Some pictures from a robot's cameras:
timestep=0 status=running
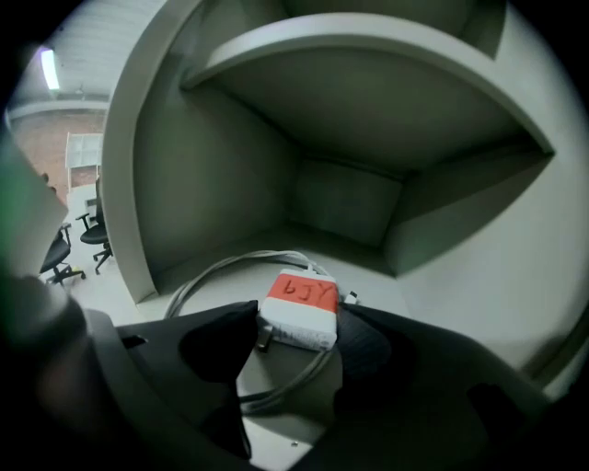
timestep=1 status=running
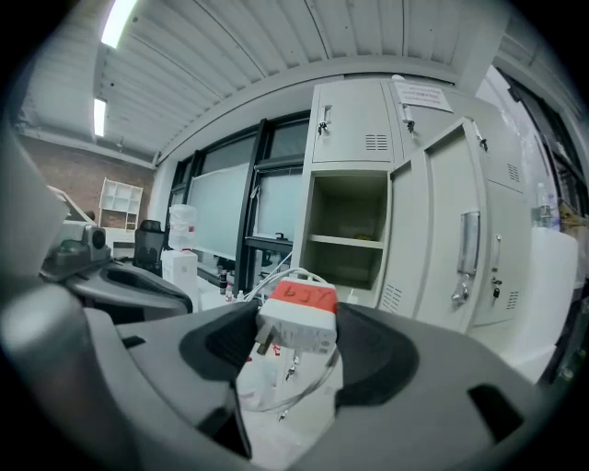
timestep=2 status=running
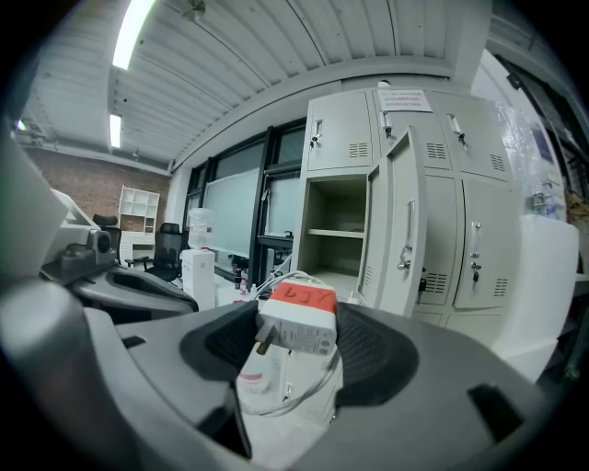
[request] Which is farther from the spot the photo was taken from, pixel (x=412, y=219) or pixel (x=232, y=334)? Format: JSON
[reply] {"result": "pixel (x=412, y=219)"}
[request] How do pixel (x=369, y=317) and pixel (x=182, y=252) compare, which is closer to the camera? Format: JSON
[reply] {"result": "pixel (x=369, y=317)"}
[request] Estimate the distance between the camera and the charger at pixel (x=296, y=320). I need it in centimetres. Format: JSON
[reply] {"result_cm": 7.9}
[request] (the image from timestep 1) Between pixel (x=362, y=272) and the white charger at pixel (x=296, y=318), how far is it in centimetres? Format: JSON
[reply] {"result_cm": 76.1}
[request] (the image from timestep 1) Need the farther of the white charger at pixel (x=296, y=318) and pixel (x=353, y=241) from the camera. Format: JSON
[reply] {"result": "pixel (x=353, y=241)"}
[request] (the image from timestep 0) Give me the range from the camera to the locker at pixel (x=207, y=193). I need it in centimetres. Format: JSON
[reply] {"result_cm": 15.0}
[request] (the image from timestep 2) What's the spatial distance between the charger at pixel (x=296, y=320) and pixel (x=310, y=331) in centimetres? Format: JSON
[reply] {"result_cm": 1.1}
